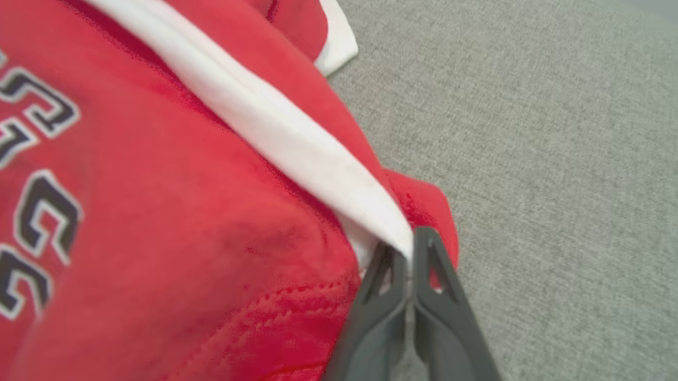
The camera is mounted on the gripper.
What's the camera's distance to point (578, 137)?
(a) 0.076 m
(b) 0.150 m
(b)
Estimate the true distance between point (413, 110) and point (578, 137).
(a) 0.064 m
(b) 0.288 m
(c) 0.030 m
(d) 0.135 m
(a)
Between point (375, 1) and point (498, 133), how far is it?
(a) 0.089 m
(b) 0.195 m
(a)
